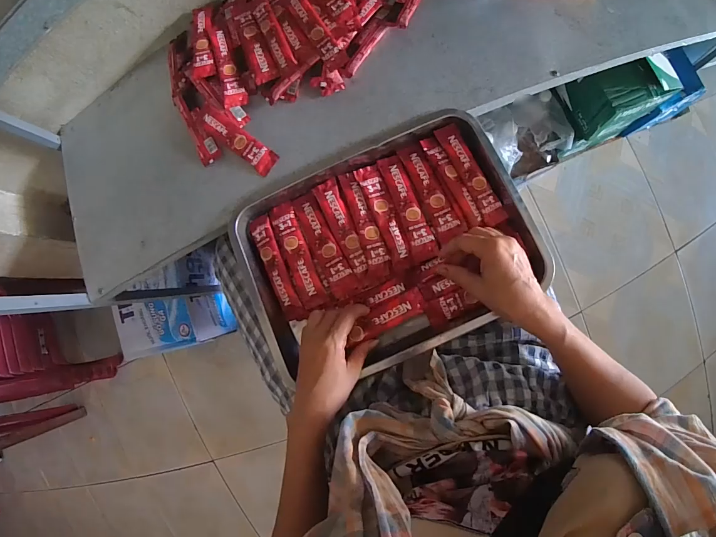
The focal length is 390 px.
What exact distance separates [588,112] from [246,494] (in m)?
1.409

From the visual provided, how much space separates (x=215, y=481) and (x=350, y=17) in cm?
127.5

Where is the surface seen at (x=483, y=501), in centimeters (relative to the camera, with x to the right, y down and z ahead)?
(9.3, 17.8, 24.2)

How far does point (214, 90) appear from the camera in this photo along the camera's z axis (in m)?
0.470

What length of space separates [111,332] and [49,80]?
1.090 m

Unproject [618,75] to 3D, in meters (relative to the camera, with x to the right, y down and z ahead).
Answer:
(0.537, -0.396, 0.586)

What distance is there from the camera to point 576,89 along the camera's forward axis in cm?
70.2

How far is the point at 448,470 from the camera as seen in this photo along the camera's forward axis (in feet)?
0.960

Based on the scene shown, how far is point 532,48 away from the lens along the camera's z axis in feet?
1.485

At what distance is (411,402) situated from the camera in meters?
0.419

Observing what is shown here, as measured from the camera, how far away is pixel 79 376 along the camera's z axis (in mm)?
873

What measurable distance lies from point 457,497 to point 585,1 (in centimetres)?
70.5

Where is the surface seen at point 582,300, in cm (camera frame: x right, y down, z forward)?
(62.9, 9.4, 94.9)

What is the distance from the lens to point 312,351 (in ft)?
1.326

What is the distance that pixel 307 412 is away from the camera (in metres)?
0.381

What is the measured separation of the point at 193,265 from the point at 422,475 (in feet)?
2.557

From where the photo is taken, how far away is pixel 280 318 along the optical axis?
1.577 ft

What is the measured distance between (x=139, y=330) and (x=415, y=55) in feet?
2.849
